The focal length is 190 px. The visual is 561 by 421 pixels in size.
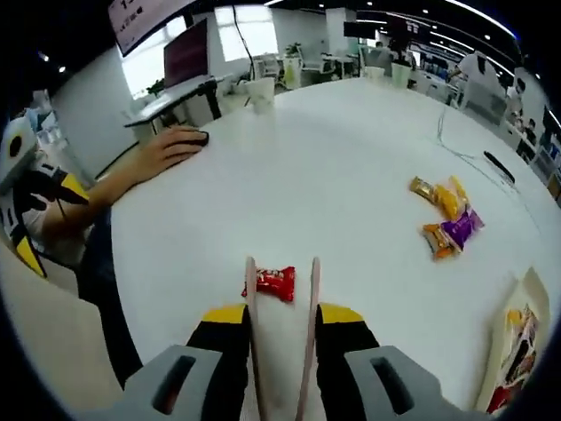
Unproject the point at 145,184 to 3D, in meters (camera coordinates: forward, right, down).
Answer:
(0.304, -0.271, -0.055)

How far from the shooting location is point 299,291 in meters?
0.14

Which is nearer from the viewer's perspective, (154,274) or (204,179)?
(154,274)

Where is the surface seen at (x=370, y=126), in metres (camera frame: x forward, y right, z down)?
(0.321, 0.180, -0.171)

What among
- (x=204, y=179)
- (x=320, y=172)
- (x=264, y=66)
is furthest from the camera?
(x=264, y=66)

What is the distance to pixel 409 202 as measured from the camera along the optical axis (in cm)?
18.6

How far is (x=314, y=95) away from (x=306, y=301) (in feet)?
1.86

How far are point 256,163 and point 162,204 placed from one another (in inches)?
6.25

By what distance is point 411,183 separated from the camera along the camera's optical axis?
0.658 ft

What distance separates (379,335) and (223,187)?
24.5cm

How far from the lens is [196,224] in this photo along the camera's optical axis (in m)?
0.21

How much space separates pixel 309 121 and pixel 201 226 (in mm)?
294

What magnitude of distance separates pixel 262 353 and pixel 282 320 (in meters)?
0.03

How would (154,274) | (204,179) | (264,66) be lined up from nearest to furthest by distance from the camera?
1. (154,274)
2. (204,179)
3. (264,66)

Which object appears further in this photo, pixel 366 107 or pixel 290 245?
pixel 366 107

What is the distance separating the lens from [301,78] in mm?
2853

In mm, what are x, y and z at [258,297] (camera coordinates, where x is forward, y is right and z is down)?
(145, -18, 73)

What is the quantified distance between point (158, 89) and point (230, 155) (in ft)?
7.49

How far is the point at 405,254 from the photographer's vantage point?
148 millimetres

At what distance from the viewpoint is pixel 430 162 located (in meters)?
0.23

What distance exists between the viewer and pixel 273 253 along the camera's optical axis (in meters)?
0.17

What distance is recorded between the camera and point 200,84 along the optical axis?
1.418ft

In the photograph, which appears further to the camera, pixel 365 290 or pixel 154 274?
pixel 154 274
